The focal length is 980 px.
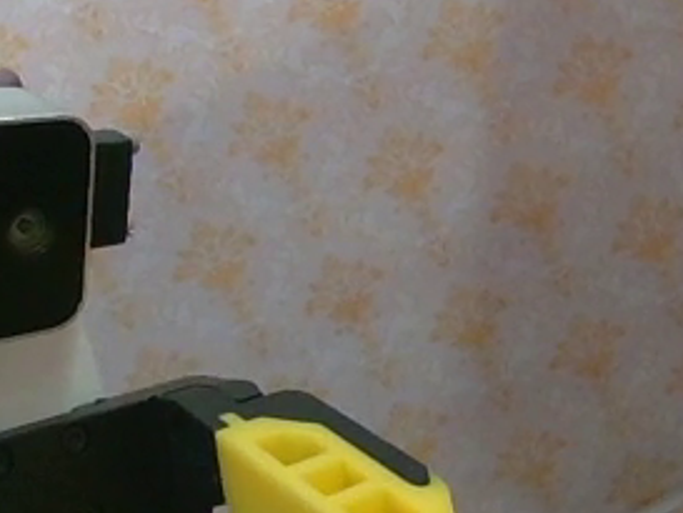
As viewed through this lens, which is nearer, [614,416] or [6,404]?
[6,404]

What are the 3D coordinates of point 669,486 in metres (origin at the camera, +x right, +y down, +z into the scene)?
(0.247, 0.175, 0.786)

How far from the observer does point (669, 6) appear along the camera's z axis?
2.241ft

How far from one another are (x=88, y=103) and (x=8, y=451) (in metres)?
0.478

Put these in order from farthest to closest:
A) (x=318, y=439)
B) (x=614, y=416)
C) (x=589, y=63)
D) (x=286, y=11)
(x=614, y=416), (x=589, y=63), (x=286, y=11), (x=318, y=439)

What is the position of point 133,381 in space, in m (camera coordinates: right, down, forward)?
(-0.144, 0.087, 0.671)

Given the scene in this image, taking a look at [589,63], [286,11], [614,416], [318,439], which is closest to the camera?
[318,439]

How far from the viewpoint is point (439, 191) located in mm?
683

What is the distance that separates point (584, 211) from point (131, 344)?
0.330 m

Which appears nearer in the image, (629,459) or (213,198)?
(213,198)

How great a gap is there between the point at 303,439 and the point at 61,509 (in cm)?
4.5

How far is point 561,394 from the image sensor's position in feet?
2.444

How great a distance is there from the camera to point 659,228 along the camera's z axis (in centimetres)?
72.6

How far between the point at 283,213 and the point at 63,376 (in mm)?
480

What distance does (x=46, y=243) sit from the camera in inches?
6.77

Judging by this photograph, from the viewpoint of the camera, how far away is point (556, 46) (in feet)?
2.209

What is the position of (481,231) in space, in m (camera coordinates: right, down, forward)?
(0.096, -0.018, 0.697)

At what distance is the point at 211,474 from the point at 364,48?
500 millimetres

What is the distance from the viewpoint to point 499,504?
0.759 m

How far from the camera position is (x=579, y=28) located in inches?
26.52

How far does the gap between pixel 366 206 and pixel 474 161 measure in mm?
80

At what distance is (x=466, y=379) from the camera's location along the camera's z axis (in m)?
0.725
